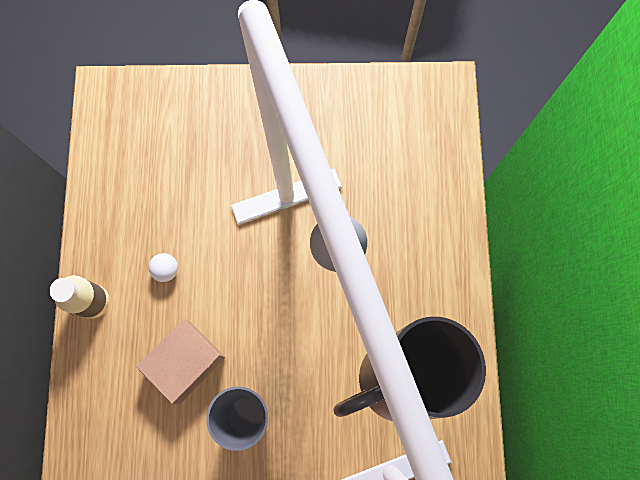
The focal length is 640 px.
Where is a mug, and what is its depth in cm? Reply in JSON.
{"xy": [433, 368], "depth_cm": 53.6}
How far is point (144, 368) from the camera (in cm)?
82.8
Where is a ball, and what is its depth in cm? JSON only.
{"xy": [163, 267], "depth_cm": 87.1}
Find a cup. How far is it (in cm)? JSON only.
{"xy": [237, 418], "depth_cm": 85.8}
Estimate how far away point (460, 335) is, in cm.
46.1
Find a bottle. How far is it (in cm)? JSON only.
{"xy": [80, 297], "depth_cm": 81.2}
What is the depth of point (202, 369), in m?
0.827
